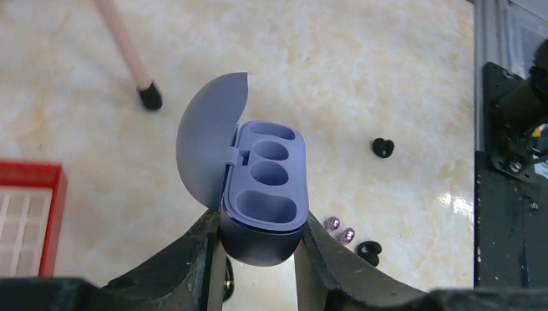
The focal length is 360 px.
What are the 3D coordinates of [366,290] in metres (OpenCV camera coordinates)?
(0.018, 0.026, 0.070)

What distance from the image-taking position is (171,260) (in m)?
0.09

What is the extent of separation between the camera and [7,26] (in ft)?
1.10

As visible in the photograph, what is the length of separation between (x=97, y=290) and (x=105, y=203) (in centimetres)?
28.6

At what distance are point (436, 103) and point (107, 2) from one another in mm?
415

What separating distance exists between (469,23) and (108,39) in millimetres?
570

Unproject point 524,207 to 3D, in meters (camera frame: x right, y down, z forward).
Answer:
(0.308, 0.065, 0.452)

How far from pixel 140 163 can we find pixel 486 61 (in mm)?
547

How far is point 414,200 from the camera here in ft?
1.33

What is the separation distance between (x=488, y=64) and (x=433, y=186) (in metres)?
0.26

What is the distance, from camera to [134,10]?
0.39m

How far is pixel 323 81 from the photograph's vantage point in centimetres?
44.3

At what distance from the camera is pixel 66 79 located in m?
0.33

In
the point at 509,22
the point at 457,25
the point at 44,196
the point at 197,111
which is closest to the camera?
the point at 197,111

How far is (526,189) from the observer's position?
18.44 inches

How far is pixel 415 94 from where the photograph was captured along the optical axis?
490 mm

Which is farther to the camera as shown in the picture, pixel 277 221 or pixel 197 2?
pixel 197 2

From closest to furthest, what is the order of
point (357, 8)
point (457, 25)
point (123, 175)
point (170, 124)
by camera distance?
point (123, 175) < point (170, 124) < point (357, 8) < point (457, 25)

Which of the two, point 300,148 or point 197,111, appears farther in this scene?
point 300,148

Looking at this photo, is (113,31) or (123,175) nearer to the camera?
(113,31)

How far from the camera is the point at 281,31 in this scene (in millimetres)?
459

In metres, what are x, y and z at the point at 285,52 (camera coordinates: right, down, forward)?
(0.013, -0.125, 0.444)

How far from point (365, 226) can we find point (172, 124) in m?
0.22
